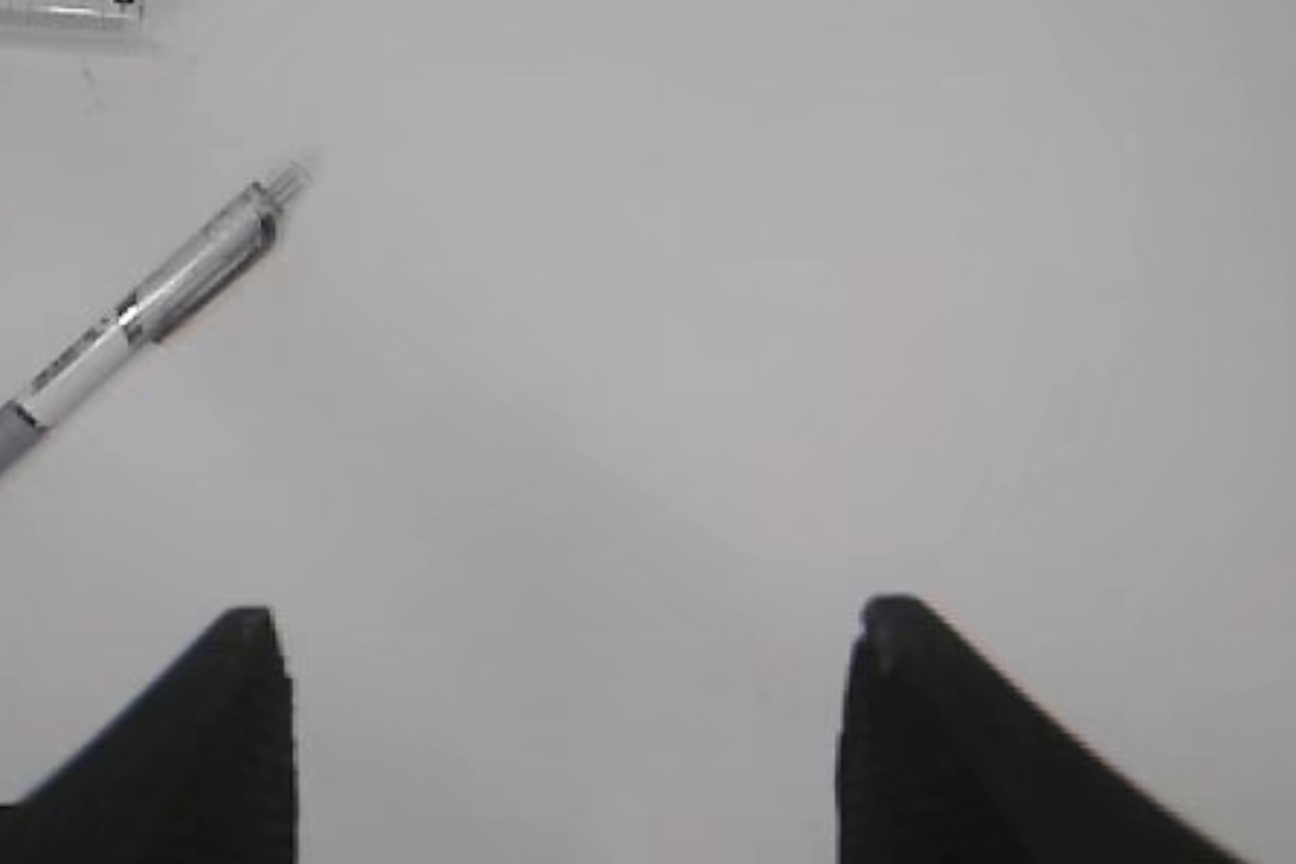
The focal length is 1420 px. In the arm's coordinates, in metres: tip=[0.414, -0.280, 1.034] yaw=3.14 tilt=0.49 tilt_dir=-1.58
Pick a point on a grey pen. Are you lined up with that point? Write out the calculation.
Grey pen: pixel (73, 375)
Spot straight below the gripper: (539, 504)
Offset right in the picture: about -0.121 m
Offset up in the picture: about 0.035 m
Picture right, in the arm's axes = (cos(yaw), sin(yaw)) = (cos(3.14), sin(3.14)) = (-1.000, 0.002)
Picture up, in the arm's axes = (-sin(yaw), cos(yaw)) = (-0.002, -1.000)
Move = offset right * picture right + offset up * picture up = -0.121 * (-1.000, 0.002) + 0.035 * (-0.002, -1.000) = (0.121, -0.035) m
Target = tip + move = (0.414, -0.280) + (0.121, -0.035) = (0.535, -0.315) m
Distance to move = sqrt(0.121^2 + (-0.035)^2) = 0.126 m
Lined up (within 0.02 m)? 0.126 >= 0.02, so no
